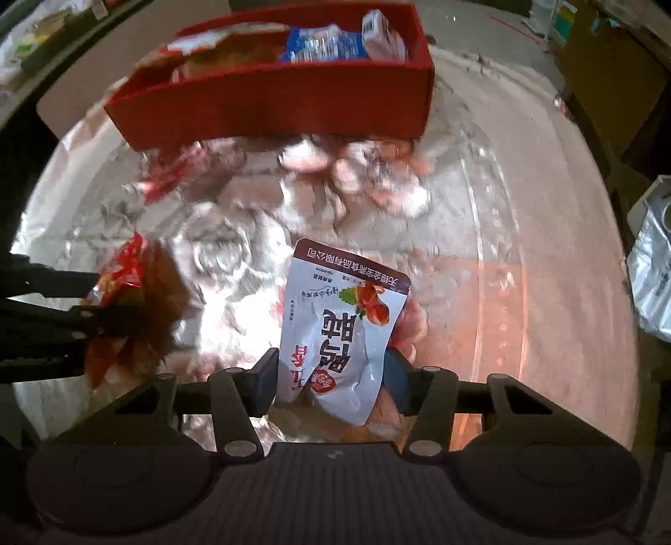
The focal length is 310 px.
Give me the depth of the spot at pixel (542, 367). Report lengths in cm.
15.3 centimeters
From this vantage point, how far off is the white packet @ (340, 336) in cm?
13.6 centimeters
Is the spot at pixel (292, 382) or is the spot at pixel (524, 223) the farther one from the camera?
The spot at pixel (524, 223)
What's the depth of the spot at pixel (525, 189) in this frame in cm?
20.3 centimeters
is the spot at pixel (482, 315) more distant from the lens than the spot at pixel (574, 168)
No
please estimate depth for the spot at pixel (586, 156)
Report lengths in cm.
21.4 centimeters
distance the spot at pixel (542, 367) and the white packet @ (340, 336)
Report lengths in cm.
12.6 centimeters
